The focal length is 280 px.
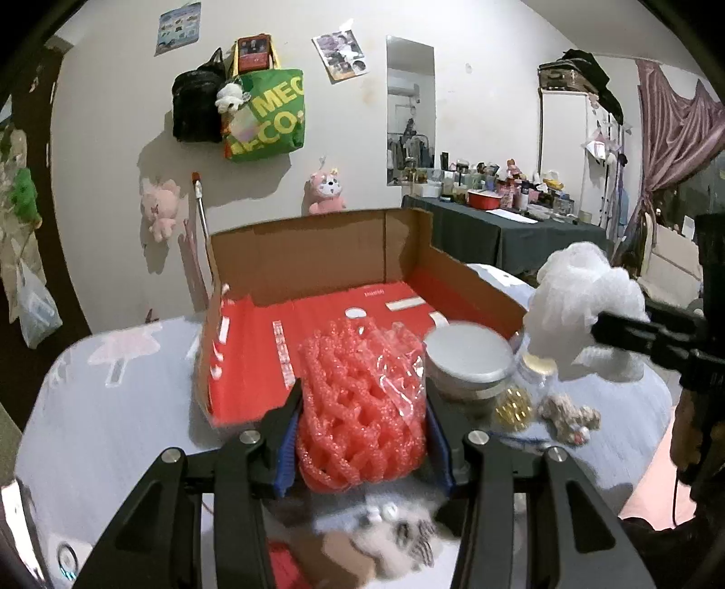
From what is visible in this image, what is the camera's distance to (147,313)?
111.0 cm

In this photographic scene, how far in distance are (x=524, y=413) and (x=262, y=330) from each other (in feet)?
1.14

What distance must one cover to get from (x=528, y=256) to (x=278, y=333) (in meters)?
0.99

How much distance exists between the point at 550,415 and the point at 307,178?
125.1 centimetres

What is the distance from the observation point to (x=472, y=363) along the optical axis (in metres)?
0.14

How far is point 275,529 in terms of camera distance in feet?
0.52

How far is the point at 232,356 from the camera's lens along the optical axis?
31.1 centimetres

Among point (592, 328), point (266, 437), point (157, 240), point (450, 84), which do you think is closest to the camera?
point (266, 437)

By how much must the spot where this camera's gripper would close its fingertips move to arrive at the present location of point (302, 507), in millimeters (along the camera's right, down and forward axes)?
(-47, 115, 45)

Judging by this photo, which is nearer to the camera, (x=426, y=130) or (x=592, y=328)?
(x=592, y=328)

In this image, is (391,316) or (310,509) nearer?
(310,509)

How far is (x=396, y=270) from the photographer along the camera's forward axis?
49.9 centimetres

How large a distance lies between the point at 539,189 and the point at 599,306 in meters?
1.77

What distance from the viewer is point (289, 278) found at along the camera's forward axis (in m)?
0.44

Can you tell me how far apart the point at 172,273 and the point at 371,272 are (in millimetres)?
1105

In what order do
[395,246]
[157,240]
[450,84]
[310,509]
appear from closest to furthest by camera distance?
[310,509], [395,246], [157,240], [450,84]

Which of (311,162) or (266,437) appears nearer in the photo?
(266,437)

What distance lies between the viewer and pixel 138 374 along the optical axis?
28.7cm

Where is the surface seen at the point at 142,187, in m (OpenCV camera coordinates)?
(-0.969, -0.559, 0.838)

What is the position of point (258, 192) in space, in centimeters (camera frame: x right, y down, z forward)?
(-46.8, -54.1, 109.1)

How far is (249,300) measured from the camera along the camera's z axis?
16.57 inches

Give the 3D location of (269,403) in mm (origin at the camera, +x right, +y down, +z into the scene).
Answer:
(-97, 93, 267)

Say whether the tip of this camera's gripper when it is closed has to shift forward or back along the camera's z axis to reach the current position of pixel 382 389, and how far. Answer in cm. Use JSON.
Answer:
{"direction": "back", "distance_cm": 3.8}

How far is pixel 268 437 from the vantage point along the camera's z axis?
77 millimetres

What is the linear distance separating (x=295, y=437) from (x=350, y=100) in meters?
1.39

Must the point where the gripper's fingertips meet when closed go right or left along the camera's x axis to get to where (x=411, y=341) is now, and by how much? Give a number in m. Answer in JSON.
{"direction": "right", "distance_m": 0.021}

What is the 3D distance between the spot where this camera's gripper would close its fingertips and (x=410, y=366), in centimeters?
3.5
